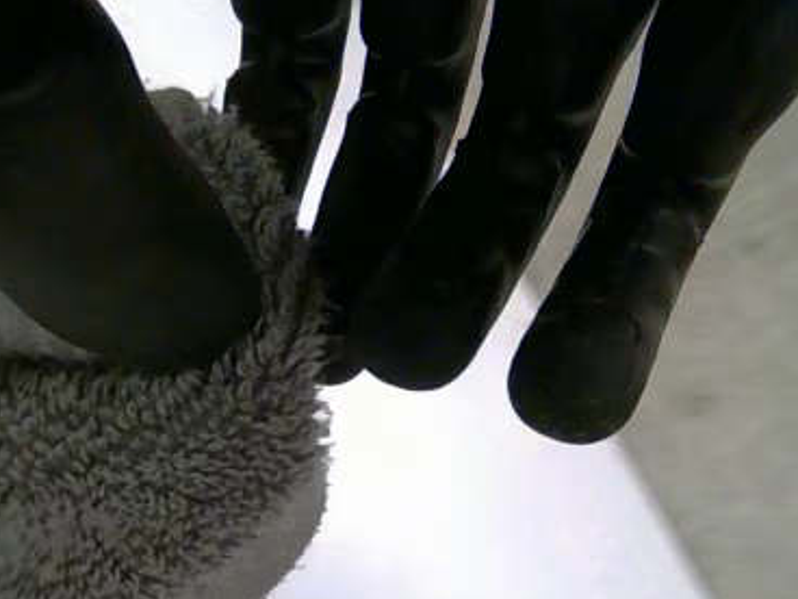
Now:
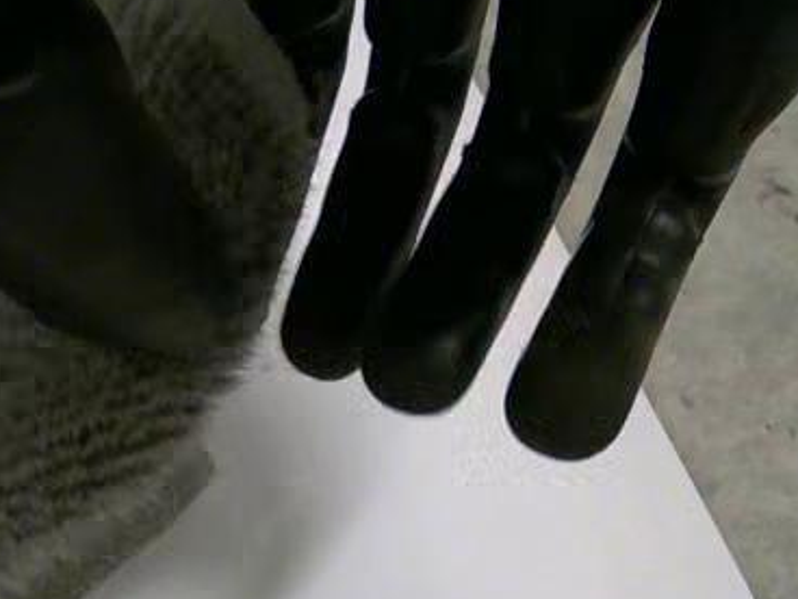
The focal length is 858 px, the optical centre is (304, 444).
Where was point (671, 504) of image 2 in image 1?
out of view
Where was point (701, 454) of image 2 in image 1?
out of view
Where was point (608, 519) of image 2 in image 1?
out of view
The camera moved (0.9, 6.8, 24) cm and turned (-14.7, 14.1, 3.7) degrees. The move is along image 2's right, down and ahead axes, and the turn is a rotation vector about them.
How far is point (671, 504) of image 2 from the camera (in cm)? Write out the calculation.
Match in image 1: out of view, so can't triangulate
Depth ≈ 44.5 cm
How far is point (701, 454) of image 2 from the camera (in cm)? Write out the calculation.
Match in image 1: out of view, so can't triangulate
Depth ≈ 50.3 cm
